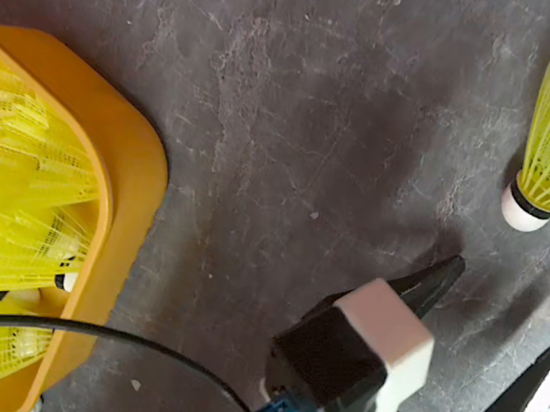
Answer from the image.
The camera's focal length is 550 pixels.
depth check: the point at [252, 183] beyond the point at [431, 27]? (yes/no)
yes
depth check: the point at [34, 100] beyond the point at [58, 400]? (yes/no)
no
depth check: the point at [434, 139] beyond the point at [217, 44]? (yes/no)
no
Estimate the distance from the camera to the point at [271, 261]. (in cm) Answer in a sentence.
The depth is 37.6 cm.
